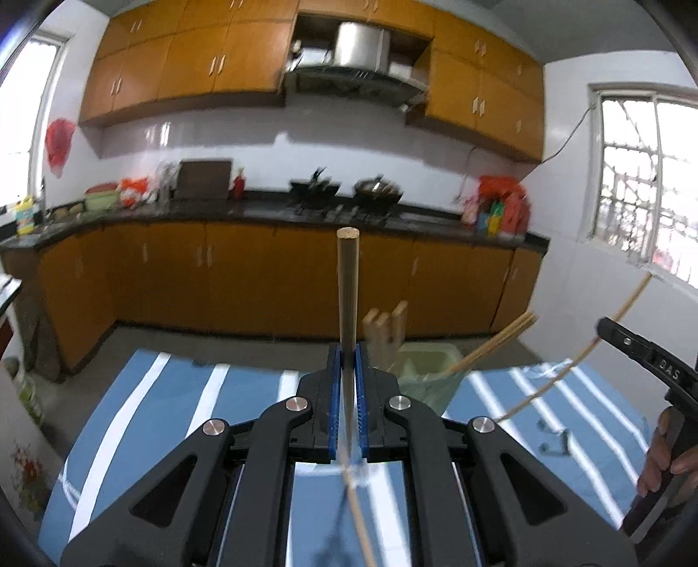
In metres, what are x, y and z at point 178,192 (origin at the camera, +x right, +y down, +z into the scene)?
(-1.207, -0.649, 1.568)

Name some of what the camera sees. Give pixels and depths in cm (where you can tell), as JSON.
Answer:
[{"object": "pale green plastic utensil cup", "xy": [425, 380], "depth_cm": 30.5}, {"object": "round pale wooden chopstick", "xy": [348, 288]}, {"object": "blue-and-white striped bench cloth", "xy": [175, 393], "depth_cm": 36.2}]

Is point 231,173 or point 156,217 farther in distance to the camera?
point 231,173

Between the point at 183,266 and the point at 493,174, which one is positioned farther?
the point at 493,174

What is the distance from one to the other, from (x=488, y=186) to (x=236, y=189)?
6.305 feet

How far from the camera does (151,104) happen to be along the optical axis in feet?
3.563

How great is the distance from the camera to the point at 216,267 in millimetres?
1335

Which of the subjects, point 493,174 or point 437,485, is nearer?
point 437,485

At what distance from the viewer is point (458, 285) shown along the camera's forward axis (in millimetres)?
1642

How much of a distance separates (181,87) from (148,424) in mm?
1747

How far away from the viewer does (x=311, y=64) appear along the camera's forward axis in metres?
1.115

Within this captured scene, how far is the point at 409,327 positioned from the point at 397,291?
291mm

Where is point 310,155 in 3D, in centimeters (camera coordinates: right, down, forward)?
(-25.8, -89.1, 171.6)

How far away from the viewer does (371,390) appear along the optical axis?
0.282ft

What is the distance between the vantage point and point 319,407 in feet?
0.252

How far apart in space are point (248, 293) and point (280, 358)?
0.409 metres

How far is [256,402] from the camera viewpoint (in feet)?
1.289

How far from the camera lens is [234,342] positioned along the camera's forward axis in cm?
151.1
